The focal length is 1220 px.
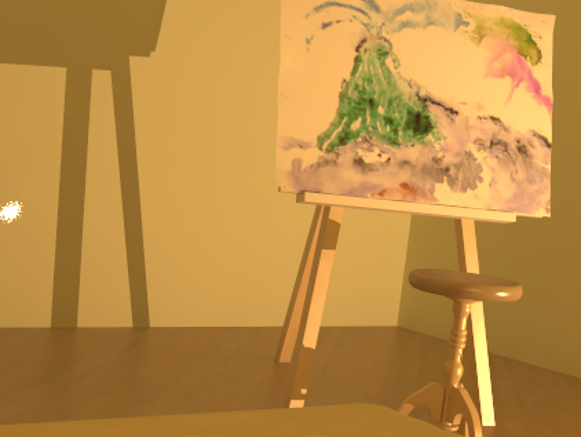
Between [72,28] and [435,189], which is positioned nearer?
[435,189]

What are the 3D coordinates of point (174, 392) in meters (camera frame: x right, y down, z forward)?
(-0.40, 0.60, 4.16)

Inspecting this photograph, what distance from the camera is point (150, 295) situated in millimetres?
5419

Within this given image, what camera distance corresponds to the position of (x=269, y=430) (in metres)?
2.00

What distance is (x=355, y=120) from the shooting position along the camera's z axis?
403 centimetres

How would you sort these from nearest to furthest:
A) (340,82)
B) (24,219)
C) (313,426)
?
(313,426) → (340,82) → (24,219)

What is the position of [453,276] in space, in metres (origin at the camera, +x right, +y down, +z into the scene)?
(0.51, 0.18, 3.83)

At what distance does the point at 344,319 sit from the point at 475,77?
2.17 m

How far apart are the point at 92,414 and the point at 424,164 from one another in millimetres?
1372

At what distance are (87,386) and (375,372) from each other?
135 cm

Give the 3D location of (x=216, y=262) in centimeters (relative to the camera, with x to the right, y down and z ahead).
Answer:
(-34, 20, 562)

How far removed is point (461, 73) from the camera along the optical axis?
4216 millimetres

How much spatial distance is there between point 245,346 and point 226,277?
0.53m

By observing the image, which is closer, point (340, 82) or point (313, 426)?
point (313, 426)

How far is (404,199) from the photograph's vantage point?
13.3 ft

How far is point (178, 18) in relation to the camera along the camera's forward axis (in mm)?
5341

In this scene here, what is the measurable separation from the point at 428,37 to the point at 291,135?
2.07 feet

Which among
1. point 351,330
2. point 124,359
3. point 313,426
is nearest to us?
point 313,426

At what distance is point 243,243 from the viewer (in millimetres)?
5694

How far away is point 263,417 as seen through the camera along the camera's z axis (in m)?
2.10

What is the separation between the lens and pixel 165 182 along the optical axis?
17.7 feet

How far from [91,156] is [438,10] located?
1700 mm

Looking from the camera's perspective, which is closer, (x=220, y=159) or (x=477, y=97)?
(x=477, y=97)
